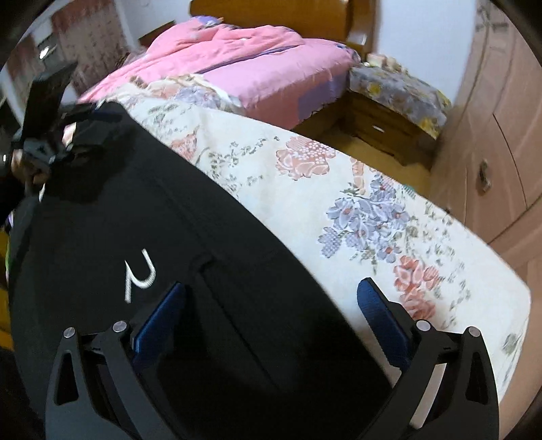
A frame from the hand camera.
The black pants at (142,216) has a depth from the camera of 14.9 cm.
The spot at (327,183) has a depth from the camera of 14.2 cm.
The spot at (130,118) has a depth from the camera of 26.0 cm.
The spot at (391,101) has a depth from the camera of 81.2 cm.
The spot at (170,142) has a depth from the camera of 19.6 cm.
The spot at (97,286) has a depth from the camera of 12.0 cm.
